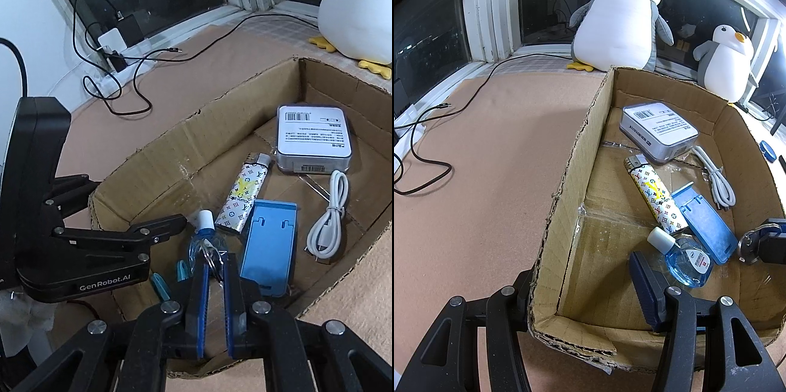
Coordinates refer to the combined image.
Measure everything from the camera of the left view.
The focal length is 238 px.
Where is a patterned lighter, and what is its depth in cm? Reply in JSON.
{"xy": [245, 198], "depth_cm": 19.7}
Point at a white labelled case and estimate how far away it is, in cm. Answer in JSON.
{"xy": [315, 140], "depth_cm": 18.8}
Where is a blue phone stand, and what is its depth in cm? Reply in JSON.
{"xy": [272, 248], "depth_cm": 17.6}
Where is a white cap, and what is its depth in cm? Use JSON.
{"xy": [205, 220], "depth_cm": 19.2}
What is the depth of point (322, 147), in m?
0.184
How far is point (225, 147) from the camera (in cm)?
24.4
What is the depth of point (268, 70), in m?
0.206
